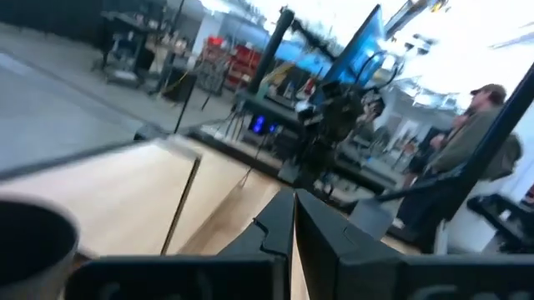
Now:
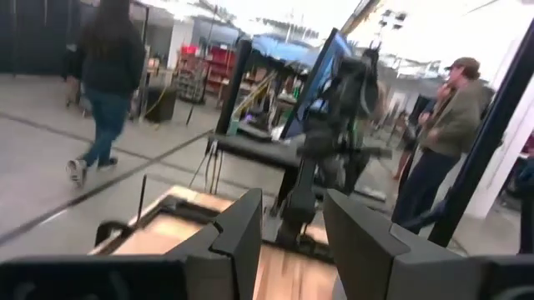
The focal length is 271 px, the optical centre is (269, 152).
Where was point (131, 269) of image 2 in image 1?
on the gripper
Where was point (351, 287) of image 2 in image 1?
on the gripper
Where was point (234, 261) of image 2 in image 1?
on the gripper
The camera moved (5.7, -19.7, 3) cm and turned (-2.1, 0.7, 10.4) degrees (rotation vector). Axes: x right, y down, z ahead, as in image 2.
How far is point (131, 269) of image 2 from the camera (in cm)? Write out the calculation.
In image 1: it moves with the camera, so can't triangulate
Estimated depth ≈ 3.5 cm
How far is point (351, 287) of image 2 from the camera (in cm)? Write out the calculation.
In image 1: it moves with the camera, so can't triangulate
Estimated depth ≈ 7.9 cm
